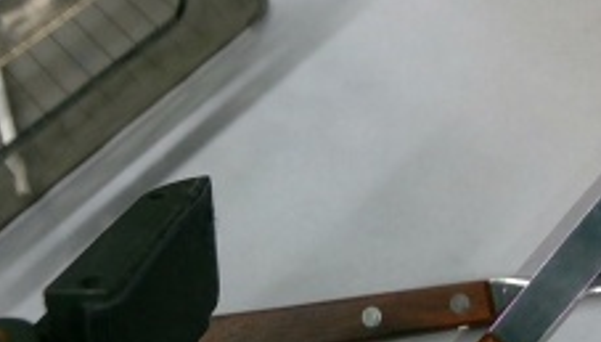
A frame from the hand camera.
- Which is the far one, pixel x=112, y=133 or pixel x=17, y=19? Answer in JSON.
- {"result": "pixel x=112, y=133"}
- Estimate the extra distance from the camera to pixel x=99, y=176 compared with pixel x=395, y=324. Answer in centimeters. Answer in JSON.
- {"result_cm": 3.9}
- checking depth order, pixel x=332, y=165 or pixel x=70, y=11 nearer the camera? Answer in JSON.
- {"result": "pixel x=70, y=11"}
